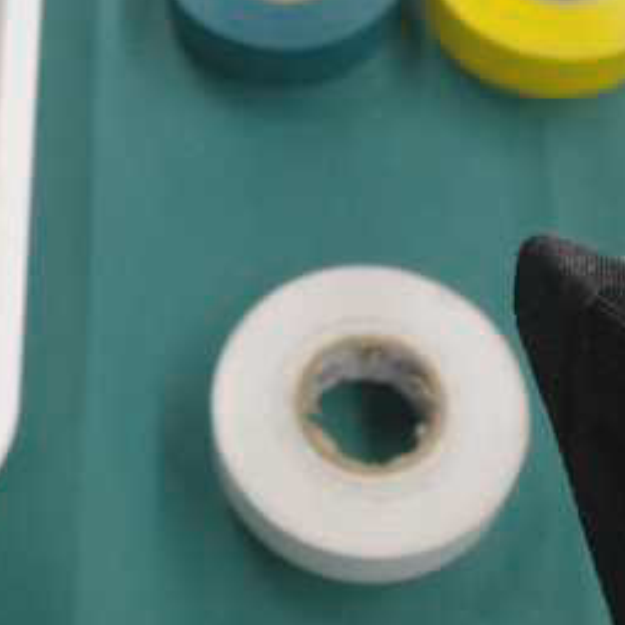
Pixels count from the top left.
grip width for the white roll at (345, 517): 7.6 cm
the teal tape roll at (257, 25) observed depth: 44.5 cm
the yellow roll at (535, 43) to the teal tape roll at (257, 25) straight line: 7.8 cm
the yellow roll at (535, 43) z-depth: 44.4 cm
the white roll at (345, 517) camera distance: 37.1 cm
